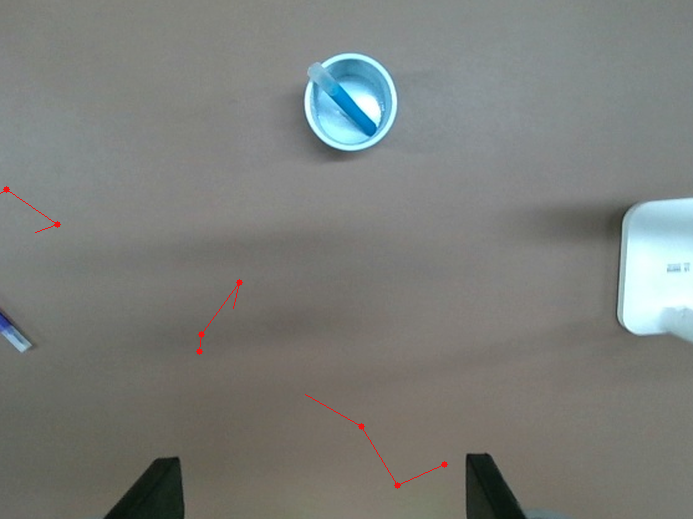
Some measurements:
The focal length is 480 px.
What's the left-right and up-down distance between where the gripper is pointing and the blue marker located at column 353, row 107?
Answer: Right by 1.2 centimetres, up by 20.9 centimetres.
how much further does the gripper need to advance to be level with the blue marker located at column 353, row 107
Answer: 37.0 centimetres.
